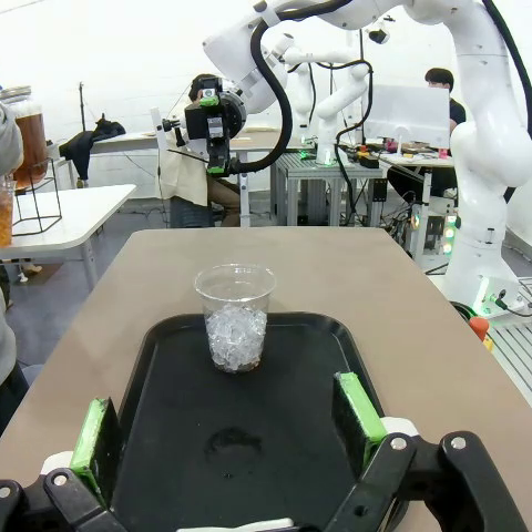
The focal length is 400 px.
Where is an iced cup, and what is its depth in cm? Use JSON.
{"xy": [238, 324], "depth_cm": 41.6}
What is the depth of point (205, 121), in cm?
58.0
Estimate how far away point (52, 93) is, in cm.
362.8
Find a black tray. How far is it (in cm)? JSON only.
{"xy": [228, 449], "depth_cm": 35.6}
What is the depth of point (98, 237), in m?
3.408
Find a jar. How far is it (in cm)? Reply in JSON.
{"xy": [29, 171], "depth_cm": 91.1}
